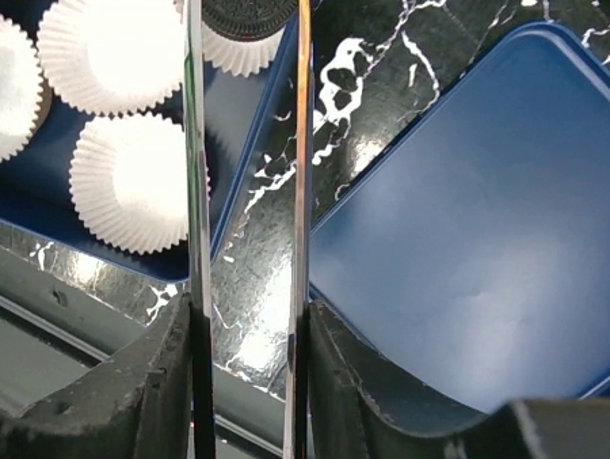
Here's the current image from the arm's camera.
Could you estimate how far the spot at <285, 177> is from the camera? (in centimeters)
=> 29.5 cm
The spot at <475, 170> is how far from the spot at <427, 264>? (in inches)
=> 2.2 in
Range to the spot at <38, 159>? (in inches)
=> 11.6 in
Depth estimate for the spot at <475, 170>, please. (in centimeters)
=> 29.1 cm
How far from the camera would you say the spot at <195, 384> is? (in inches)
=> 4.8 in
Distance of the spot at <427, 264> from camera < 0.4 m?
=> yep
